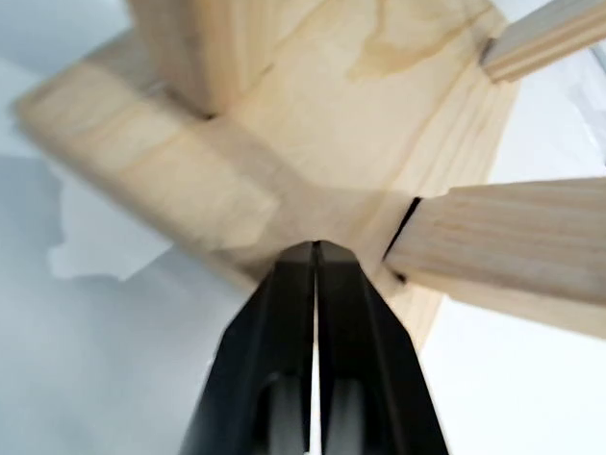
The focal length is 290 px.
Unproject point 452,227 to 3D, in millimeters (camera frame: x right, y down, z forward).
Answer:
(56, 0, 108)

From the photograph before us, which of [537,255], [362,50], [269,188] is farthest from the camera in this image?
[362,50]

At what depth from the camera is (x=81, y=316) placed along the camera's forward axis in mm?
88

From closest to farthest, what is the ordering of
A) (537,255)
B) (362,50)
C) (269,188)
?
(537,255) < (269,188) < (362,50)

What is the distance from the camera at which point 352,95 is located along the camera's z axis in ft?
0.433

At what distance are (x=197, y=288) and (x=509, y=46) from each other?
0.735 feet

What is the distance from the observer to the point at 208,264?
0.312 ft

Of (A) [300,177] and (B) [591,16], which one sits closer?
(A) [300,177]

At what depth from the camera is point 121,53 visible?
0.319 feet

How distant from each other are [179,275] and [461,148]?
157 mm

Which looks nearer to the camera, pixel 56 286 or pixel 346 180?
pixel 56 286

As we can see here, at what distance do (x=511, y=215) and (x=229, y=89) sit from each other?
0.331ft

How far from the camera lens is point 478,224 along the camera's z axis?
10.2cm

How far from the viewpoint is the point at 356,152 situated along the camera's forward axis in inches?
4.95

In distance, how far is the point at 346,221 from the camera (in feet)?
0.383

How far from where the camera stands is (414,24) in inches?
6.71

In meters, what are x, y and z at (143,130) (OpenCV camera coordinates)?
(-0.050, -0.030, 0.094)

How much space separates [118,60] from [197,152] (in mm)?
37

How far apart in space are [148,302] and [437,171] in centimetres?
13.9

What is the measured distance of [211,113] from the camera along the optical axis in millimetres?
100

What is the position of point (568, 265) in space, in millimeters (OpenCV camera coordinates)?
(70, 10, 75)

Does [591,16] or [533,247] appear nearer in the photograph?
[533,247]

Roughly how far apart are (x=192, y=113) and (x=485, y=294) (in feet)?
0.372
